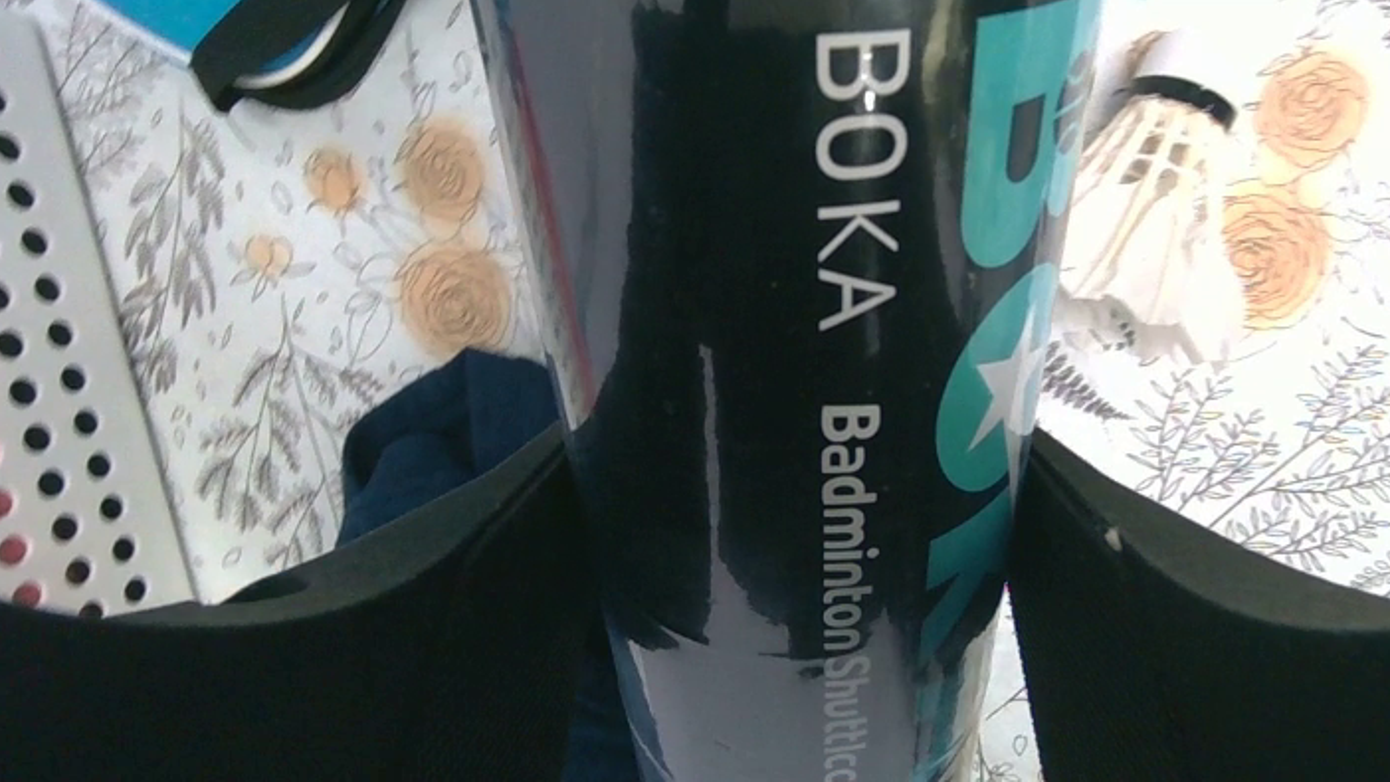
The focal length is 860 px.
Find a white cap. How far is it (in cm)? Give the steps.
Location: (1183, 58)
Edges: (1148, 50), (1239, 76)
Span in the image = √((1239 − 1148)² + (76 − 50)²) = 95 px
Physical span ≈ 2.2 cm
Distance from the camera = focal length × physical span ÷ span in the image = 860 × 2.2 ÷ 95 = 19.9 cm
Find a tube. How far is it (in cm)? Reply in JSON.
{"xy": [787, 8], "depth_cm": 6.3}
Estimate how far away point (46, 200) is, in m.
0.270
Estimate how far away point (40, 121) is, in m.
0.271
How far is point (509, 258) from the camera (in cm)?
26.5
